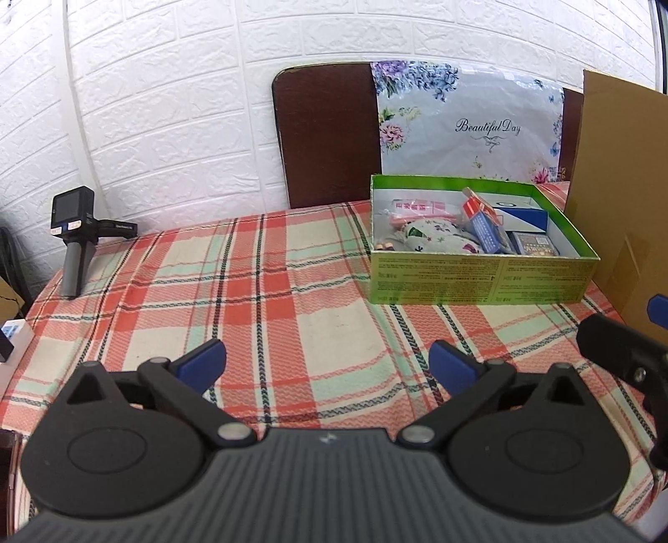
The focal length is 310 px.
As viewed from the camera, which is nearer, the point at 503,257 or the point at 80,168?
the point at 503,257

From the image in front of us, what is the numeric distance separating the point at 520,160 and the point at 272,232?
1.812 ft

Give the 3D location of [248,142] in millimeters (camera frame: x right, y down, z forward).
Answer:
(-134, -222, 500)

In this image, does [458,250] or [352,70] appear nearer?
[458,250]

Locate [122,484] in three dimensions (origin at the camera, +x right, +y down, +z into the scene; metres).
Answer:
(-0.037, 0.039, 0.037)

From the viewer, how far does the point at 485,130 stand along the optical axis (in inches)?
20.40

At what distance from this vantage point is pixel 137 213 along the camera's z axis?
0.528 metres

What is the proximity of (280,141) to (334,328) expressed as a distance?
1.134 ft

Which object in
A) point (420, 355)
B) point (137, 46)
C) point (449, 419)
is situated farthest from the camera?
point (137, 46)

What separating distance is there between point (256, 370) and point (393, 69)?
1.635 feet

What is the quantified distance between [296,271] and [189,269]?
0.526ft

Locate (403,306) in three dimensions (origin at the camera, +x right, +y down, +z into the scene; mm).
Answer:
(83, 39, 327)

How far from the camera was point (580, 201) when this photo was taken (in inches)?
12.98

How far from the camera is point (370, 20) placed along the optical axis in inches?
15.85

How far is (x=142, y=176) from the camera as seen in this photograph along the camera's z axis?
492 millimetres

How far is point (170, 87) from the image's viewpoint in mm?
416

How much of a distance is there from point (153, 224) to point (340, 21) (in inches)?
20.14

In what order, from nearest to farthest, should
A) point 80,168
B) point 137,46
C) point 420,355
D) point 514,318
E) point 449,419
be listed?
1. point 449,419
2. point 420,355
3. point 514,318
4. point 137,46
5. point 80,168

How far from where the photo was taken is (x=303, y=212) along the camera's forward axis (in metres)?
0.539

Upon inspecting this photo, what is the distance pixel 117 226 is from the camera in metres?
0.457

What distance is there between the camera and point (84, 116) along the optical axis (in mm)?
396

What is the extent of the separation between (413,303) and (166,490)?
31.3 centimetres

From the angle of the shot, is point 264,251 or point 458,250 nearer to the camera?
point 458,250
